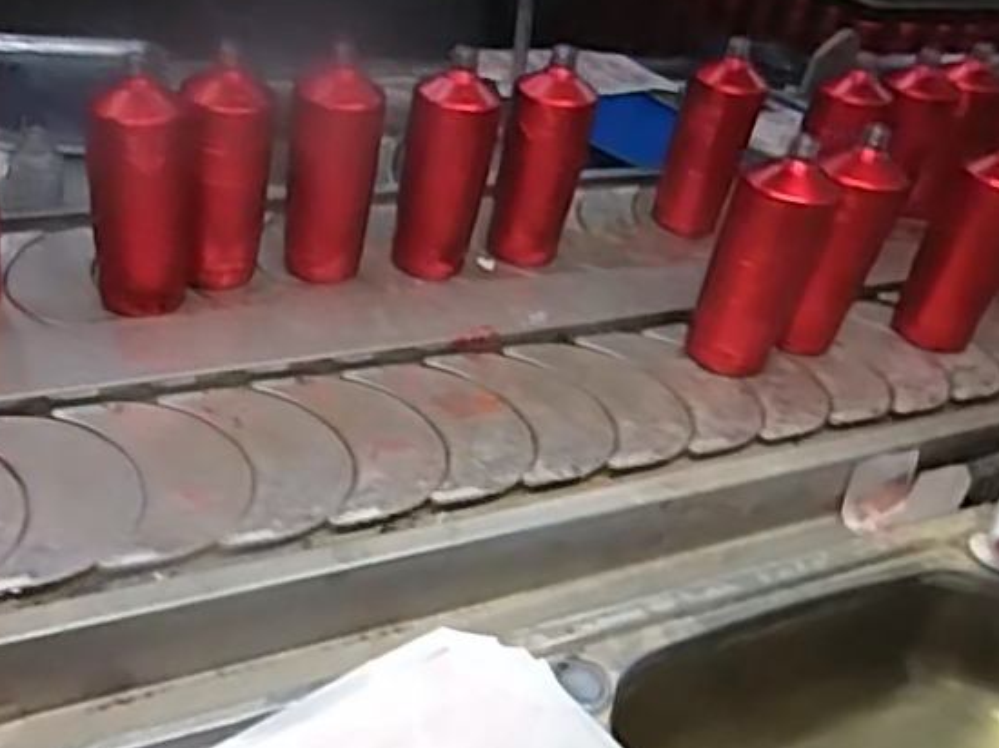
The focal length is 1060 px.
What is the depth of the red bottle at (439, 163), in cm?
100.6
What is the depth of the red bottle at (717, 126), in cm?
116.0
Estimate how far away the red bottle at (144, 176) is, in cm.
88.2
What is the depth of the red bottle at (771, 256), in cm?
92.9
